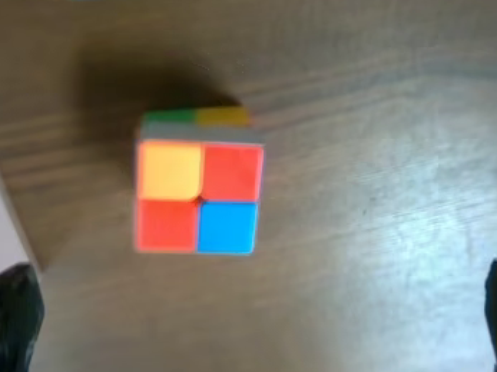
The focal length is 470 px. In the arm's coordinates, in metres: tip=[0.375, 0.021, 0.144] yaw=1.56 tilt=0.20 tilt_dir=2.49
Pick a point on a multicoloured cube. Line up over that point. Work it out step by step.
Multicoloured cube: at (199, 143)
Where the gripper would land: (223, 144)
Offset right in the image ≈ -0.009 m
Offset up in the image ≈ 0.001 m
Image right, in the arm's axes = (cos(yaw), sin(yaw)) = (cos(1.56), sin(1.56)) = (0.011, 1.000)
Image up, in the arm's axes = (-sin(yaw), cos(yaw)) = (-1.000, 0.011)
Move = offset right × image right + offset up × image up = -0.009 × (0.011, 1.000) + 0.001 × (-1.000, 0.011) = (-0.001, -0.009) m
Goal = tip + move = (0.375, 0.021) + (-0.001, -0.009) = (0.374, 0.012) m
Distance to move = √((-0.001)² + (-0.009)²) = 0.009 m
Already lined up (within 0.02 m)? 0.009 < 0.02, so yes
